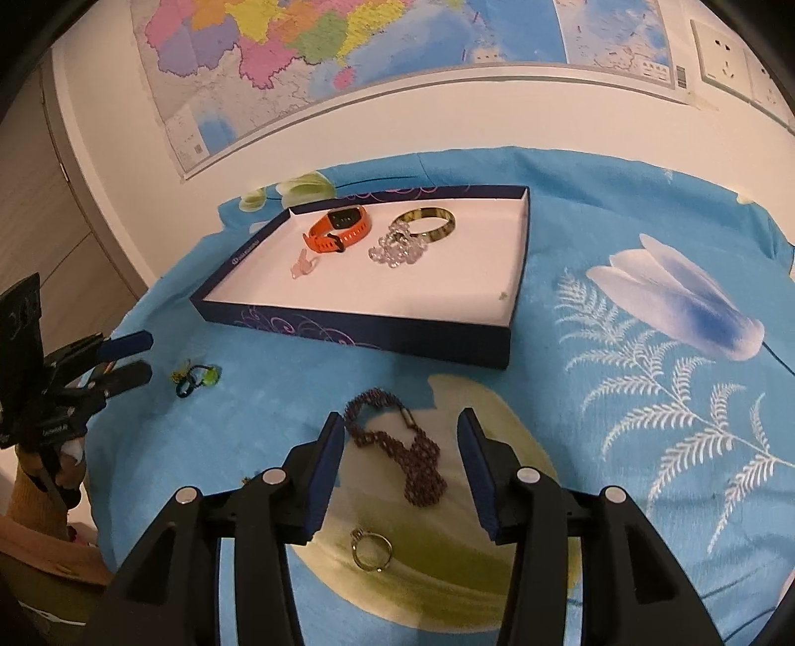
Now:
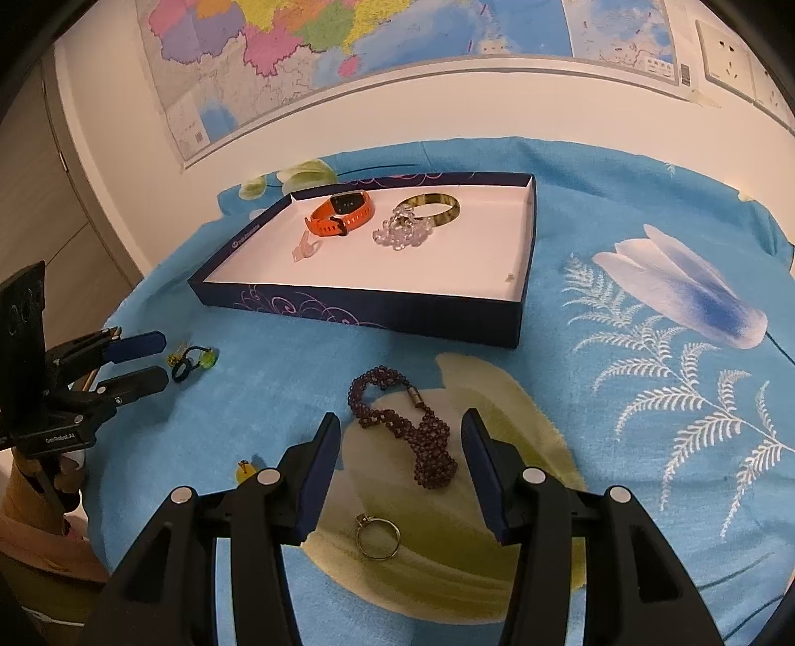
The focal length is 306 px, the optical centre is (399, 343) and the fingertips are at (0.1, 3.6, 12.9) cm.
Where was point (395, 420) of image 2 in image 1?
[388, 441]
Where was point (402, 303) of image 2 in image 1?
[396, 324]
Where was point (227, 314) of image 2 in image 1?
[229, 331]
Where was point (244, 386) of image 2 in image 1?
[246, 404]
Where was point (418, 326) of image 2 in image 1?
[412, 346]
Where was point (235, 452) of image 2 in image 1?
[239, 468]
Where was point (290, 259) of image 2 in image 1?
[289, 276]
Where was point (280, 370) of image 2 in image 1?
[280, 390]
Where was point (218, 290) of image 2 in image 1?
[219, 308]
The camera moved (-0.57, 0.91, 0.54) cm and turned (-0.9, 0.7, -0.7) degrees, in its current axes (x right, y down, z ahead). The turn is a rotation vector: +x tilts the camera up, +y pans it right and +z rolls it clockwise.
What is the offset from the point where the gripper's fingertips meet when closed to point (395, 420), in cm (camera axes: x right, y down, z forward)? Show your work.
Match in image 1: (388, 441)
Lens distortion: too large to triangulate
Estimated depth ≈ 13.9 cm
Right of the camera = (x - centre x) * depth / focal length = (395 - 399) * 13.9 / 306 = -0.2 cm
Down from the camera = (y - centre y) * depth / focal length = (420 - 343) * 13.9 / 306 = 3.5 cm
From the fingertips = (right, down, depth) - fingertips = (-0.2, 3.5, 13.9) - (0.1, 3.6, 12.9) = (-0.3, -0.1, 1.0) cm
Between the fingers? maybe
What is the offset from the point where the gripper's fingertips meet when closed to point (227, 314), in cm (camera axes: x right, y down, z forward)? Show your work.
Match in image 1: (229, 331)
Lens distortion: too large to triangulate
Estimated depth ≈ 24.0 cm
Right of the camera ≈ -15.3 cm
Down from the camera ≈ -2.6 cm
From the fingertips = (right, down, depth) - fingertips = (-15.3, -2.6, 24.0) - (0.1, 3.6, 12.9) = (-15.4, -6.2, 11.1) cm
Between the fingers? no
